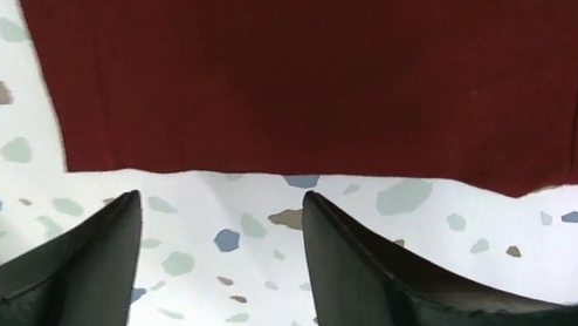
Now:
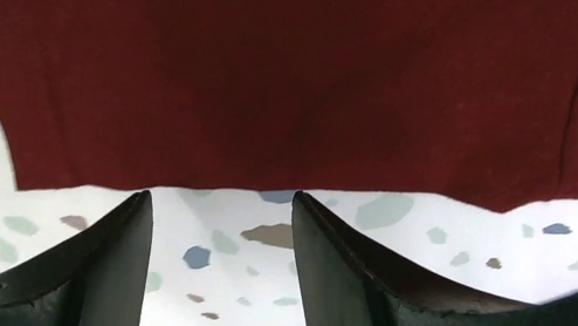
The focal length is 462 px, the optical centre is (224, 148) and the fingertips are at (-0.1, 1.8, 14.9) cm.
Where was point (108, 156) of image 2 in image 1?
[147, 141]
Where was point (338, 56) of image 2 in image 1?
[356, 48]
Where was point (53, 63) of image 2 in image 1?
[102, 56]
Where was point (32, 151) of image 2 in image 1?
[80, 136]
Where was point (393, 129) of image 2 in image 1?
[408, 116]
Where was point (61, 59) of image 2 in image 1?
[109, 52]
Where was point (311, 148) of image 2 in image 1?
[333, 134]
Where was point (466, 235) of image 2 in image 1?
[484, 221]
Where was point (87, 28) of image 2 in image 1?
[131, 25]
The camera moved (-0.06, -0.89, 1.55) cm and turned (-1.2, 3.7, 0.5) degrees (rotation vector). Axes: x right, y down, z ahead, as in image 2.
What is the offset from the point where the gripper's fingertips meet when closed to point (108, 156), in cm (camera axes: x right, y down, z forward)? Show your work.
In image 1: (147, 141)
Lens distortion: small
Corrected for the turn = (147, 141) rotated by (1.2, -3.7, -0.5) degrees = (116, 132)
Shift in y = 132 - 156 = -24 px
Pixels from centre = 132 - 148 = -16 px
Depth = (focal length × move down - pixels from centre × move ahead) / shift = (462 × (-0.89) - (-16) × 1.55) / (-24) = (-411.18 - (-24.8)) / (-24) = -386.38 / (-24) = 16.1 cm
Right of the camera = (x - centre x) × depth / focal length = (108 - 224) × 16.1 / 462 = -4.0 cm
Down from the camera = (y - centre y) × depth / focal length = (156 - 148) × 16.1 / 462 = 0.3 cm
From the fingertips = (right, down, depth) - fingertips = (-4.0, 0.3, 16.1) - (-0.1, 1.8, 14.9) = (-3.9, -1.5, 1.2) cm
Is that point where the fingertips would close? no
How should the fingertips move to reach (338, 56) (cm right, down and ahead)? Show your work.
In image 1: (356, 48)
Lens distortion: small
Corrected for the turn = (356, 48) rotated by (1.2, -3.7, -0.5) degrees = (324, 39)
Shift in y = 39 - 56 = -17 px
Pixels from centre = 39 - 148 = -109 px
Depth = (focal length × move down - pixels from centre × move ahead) / shift = (462 × (-0.89) - (-109) × 1.55) / (-17) = (-411.18 - (-168.95)) / (-17) = -242.23 / (-17) = 14.2 cm
Right of the camera = (x - centre x) × depth / focal length = (338 - 224) × 14.2 / 462 = 3.5 cm
Down from the camera = (y - centre y) × depth / focal length = (56 - 148) × 14.2 / 462 = -2.8 cm
From the fingertips = (right, down, depth) - fingertips = (3.5, -2.8, 14.2) - (-0.1, 1.8, 14.9) = (3.6, -4.6, -0.7) cm
Is that point where the fingertips would close? no
